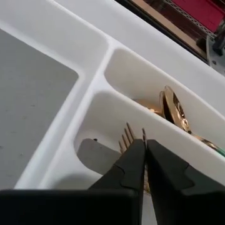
The spot at (6, 12) is farther from the camera than the spot at (11, 111) by 4.3 centimeters.
Between the spot at (172, 169) and the spot at (208, 169), the object deeper in the scene is the spot at (208, 169).
The range from the camera to the spot at (85, 198) is 3.5 centimeters.
The spot at (195, 157) appears at a camera distance of 14.2 centimeters.
The spot at (111, 172) lies at roughly 6.9 centimeters from the camera.
